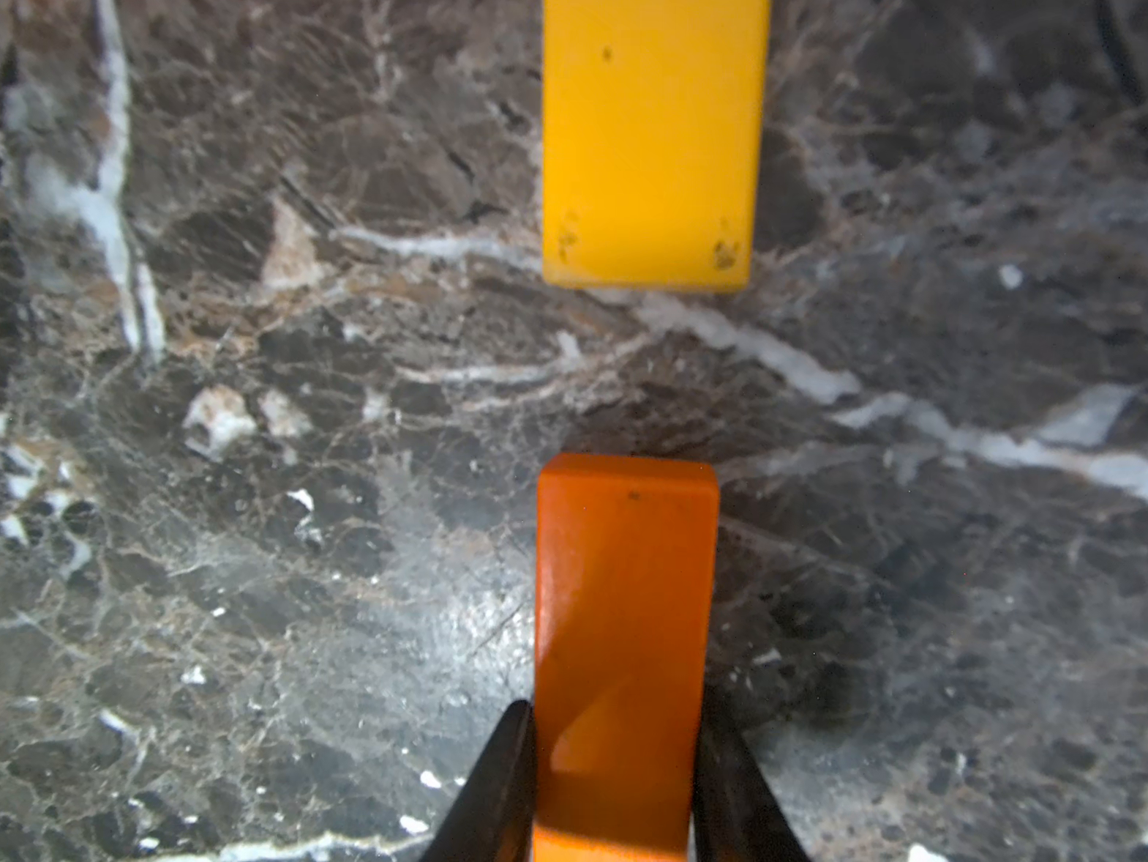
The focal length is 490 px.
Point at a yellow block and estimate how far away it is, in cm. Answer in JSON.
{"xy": [653, 51], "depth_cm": 6.3}
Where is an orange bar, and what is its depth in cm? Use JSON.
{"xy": [628, 515], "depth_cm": 7.7}
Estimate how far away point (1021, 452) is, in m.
0.08
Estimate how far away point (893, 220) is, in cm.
7.6
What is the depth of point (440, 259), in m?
0.09
